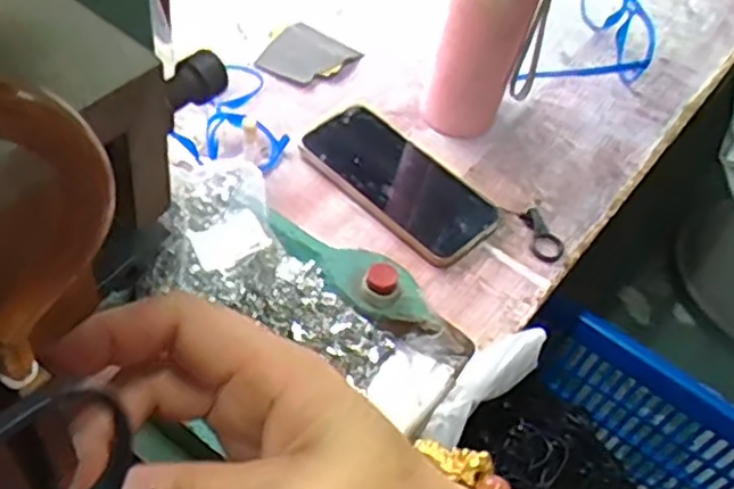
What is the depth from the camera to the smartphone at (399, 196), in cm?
58.1
